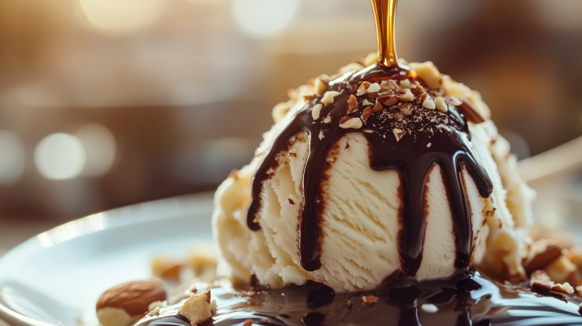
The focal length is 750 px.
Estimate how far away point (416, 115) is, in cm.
14.9
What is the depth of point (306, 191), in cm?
14.9
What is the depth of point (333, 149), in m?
0.149
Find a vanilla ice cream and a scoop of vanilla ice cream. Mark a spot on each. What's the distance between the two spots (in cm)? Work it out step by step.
Vanilla ice cream: pixel (376, 187), depth ≈ 14.7 cm
Scoop of vanilla ice cream: pixel (369, 208), depth ≈ 14.8 cm
Gap in the image plane ≈ 0.4 cm
Depth gap = 14.8 - 14.7 = 0.1 cm
Total distance = √(gap in the image plane² + depth gap²) = √(0.4² + 0.1²) = 0.4 cm
